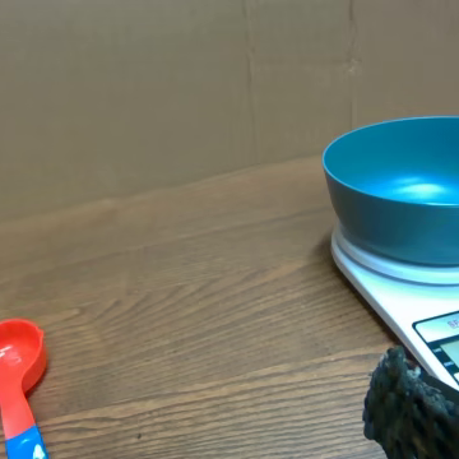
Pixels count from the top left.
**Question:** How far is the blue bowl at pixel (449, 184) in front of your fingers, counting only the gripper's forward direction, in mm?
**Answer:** 287 millimeters.

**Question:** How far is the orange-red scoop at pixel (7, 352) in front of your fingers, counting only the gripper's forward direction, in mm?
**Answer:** 192 millimeters.

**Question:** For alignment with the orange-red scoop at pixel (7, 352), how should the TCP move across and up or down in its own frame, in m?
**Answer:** 0.143 meters to the left, then 0.169 meters down.

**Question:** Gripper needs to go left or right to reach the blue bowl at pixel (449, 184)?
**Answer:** Right.

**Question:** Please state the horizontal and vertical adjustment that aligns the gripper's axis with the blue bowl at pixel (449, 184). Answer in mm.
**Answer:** 246 millimeters to the right, then 55 millimeters down.

